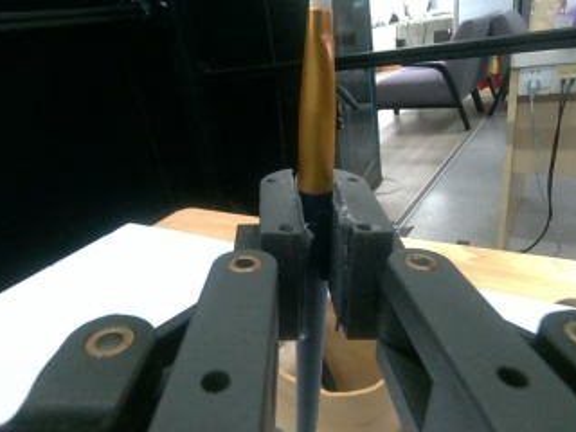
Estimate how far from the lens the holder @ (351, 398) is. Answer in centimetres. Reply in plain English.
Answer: In this image, the depth of the holder @ (351, 398) is roughly 16.7cm.
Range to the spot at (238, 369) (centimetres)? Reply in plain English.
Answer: The range from the camera to the spot at (238, 369) is 5.0cm.
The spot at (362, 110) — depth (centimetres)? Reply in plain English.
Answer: Seen from the camera, the spot at (362, 110) lies at a depth of 191.8cm.
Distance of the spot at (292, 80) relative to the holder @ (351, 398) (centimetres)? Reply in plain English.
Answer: The holder @ (351, 398) and the spot at (292, 80) are 128.9cm apart.
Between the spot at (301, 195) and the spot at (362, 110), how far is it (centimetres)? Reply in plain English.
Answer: The distance from the spot at (362, 110) to the spot at (301, 195) is 192.1cm.
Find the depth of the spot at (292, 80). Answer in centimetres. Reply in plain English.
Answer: The depth of the spot at (292, 80) is 133.7cm.
